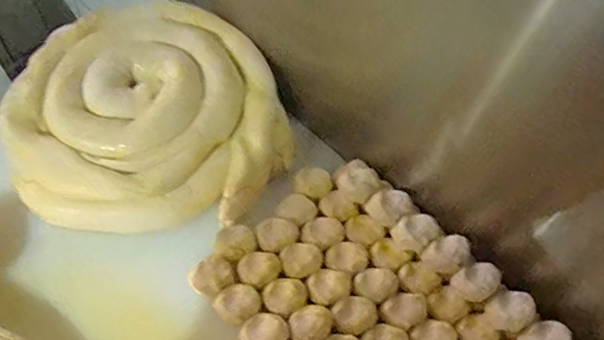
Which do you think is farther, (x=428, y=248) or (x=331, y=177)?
(x=331, y=177)

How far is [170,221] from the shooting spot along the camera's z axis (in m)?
0.695

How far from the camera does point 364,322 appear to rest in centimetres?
62.2

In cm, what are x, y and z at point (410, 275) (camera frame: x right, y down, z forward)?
(14.9, 14.6, 66.7)

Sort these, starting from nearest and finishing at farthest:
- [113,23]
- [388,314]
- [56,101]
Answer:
1. [388,314]
2. [56,101]
3. [113,23]

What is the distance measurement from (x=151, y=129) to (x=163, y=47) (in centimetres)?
15.0

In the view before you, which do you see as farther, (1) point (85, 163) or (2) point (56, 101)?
(2) point (56, 101)

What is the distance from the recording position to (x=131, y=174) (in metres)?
0.654

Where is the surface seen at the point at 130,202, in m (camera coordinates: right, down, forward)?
(-0.240, 0.046, 0.667)

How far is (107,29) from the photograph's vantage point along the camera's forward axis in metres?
0.784

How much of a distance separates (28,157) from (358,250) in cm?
48.5

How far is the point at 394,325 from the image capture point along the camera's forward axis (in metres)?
0.625

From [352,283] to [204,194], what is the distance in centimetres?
24.7

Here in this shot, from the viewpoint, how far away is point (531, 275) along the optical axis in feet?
2.141

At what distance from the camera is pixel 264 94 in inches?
31.36

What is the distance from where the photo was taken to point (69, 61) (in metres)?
0.745

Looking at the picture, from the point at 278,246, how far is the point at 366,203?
14.2 centimetres

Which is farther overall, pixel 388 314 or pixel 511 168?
pixel 511 168

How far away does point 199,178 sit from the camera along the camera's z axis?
697 millimetres

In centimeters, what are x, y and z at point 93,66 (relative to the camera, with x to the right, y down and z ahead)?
(-31.5, -15.6, 73.0)

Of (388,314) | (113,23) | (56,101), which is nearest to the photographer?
(388,314)

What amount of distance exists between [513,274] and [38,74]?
74.5cm

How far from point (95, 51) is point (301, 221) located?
0.418m
